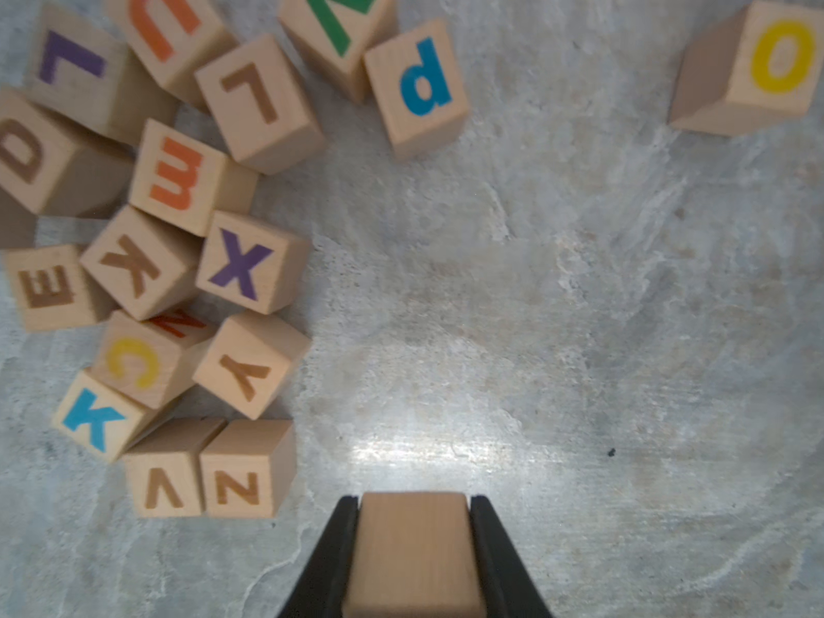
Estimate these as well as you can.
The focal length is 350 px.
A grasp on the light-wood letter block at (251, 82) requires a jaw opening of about 32mm.
